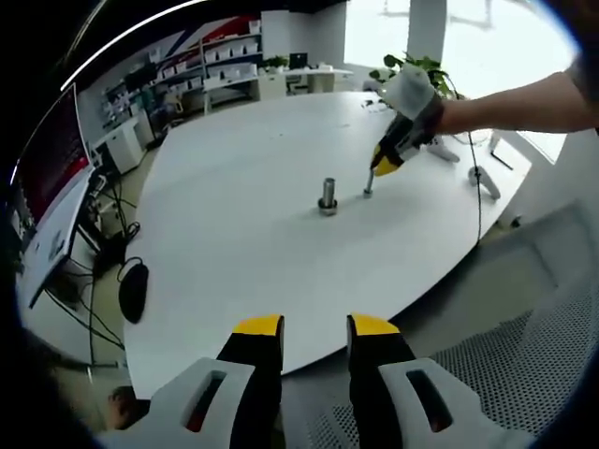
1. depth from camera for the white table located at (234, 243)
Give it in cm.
31.9 cm
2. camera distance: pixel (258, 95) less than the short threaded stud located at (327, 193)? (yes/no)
No
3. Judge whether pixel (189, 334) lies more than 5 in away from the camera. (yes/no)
Yes
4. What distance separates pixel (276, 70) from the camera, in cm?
251.4 cm
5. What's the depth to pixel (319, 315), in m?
0.245 m
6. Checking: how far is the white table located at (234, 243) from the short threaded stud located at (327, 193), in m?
0.179 m
